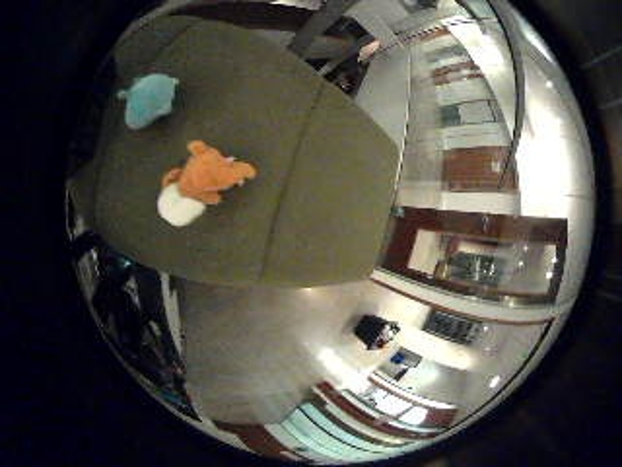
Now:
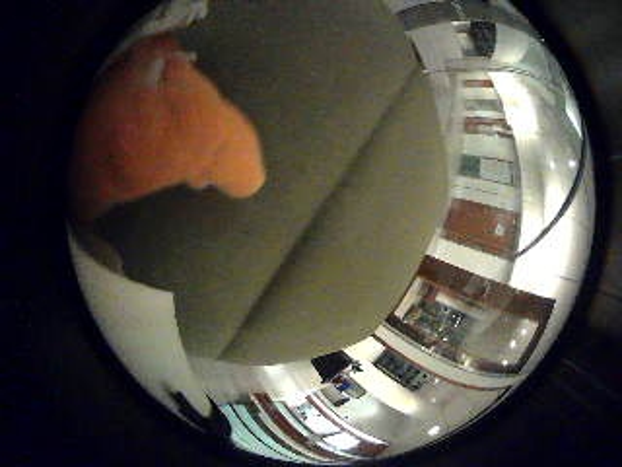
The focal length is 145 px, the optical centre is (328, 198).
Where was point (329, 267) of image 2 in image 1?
[300, 208]
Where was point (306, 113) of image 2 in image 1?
[269, 156]
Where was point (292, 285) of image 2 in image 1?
[285, 217]
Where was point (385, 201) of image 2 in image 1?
[321, 173]
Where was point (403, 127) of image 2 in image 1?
[319, 134]
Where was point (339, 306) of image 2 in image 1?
[318, 233]
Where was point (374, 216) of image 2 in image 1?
[316, 182]
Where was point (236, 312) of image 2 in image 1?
[266, 234]
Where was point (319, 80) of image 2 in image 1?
[268, 142]
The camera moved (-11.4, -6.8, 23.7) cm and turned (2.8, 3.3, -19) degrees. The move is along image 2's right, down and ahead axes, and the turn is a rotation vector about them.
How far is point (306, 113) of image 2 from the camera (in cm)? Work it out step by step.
In image 1: (269, 156)
Lens distortion: too large to triangulate
Depth by eye ≈ 11.3 cm
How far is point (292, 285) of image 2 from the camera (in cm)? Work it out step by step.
In image 1: (285, 217)
Lens distortion: too large to triangulate
Depth by eye ≈ 14.1 cm
